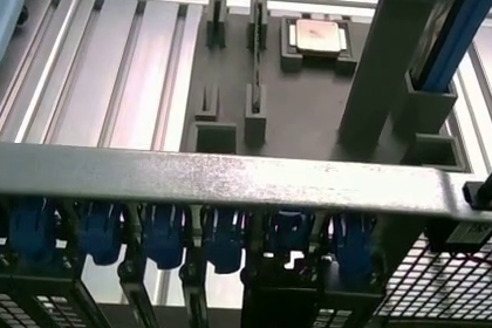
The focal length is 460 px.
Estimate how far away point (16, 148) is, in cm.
12.3
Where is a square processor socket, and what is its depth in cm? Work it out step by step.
Location: (319, 36)
Edge pixels: (295, 34), (341, 39)
Size in pixels = √((341 - 295)² + (39 - 34)²) = 46 px
Actual size ≈ 4.0 cm
Distance = focal length · actual size / size in pixels = 460 · 4.0 / 46 = 40.0 cm
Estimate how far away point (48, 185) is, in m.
0.118
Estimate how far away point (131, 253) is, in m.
0.153
